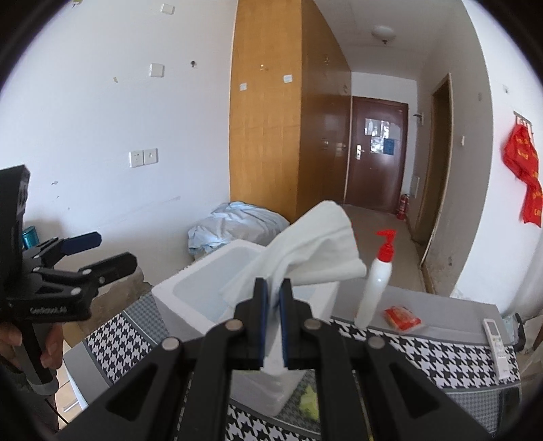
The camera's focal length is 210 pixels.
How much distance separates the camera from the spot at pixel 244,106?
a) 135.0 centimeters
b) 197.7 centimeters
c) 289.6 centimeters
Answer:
a) 135.0 centimeters
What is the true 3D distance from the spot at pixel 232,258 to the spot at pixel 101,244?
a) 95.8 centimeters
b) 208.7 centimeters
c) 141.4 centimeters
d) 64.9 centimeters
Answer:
a) 95.8 centimeters
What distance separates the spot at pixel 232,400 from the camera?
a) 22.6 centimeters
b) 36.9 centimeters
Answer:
a) 22.6 centimeters
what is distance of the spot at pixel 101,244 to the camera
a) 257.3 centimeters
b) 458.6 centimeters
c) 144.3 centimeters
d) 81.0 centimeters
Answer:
d) 81.0 centimeters
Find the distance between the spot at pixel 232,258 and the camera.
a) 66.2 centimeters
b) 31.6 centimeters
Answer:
b) 31.6 centimeters
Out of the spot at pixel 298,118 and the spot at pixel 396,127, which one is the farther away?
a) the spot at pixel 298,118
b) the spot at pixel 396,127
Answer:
b) the spot at pixel 396,127
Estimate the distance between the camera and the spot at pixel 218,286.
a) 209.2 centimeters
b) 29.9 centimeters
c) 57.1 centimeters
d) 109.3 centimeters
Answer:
b) 29.9 centimeters
